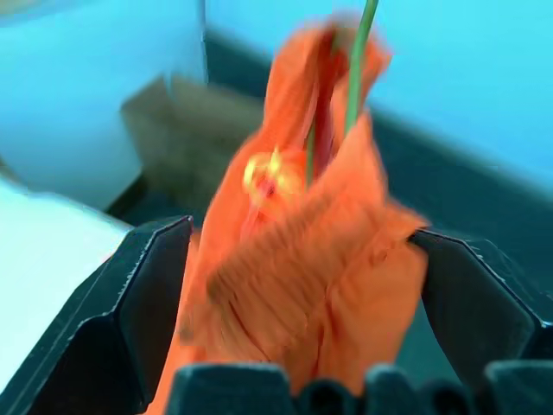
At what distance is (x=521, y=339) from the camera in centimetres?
6.1

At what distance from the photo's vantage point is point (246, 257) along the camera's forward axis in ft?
0.300

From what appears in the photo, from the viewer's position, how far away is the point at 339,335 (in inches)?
3.53

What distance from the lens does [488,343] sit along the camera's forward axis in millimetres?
69

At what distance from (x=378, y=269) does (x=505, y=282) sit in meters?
0.028

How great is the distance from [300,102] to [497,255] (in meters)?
0.087

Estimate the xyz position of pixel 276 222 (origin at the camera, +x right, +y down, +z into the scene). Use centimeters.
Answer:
(0.1, 0.5, 9.1)

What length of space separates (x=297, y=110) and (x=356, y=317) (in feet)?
0.269

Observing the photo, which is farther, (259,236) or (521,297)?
(259,236)

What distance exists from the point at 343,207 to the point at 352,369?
0.042 metres

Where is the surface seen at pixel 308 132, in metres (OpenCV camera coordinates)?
(0.014, -0.029, 0.137)

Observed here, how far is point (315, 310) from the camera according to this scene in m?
0.089

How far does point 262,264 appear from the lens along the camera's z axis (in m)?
0.090

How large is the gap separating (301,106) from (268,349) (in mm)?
89

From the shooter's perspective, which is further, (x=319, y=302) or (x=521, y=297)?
(x=319, y=302)

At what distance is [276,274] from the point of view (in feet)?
0.293

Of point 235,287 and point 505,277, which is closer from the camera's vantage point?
point 505,277

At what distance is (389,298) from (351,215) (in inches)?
0.92

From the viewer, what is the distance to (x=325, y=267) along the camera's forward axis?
87mm

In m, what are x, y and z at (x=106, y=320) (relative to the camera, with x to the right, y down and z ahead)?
(-0.029, 0.020, 0.058)

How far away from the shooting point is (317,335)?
0.091 meters
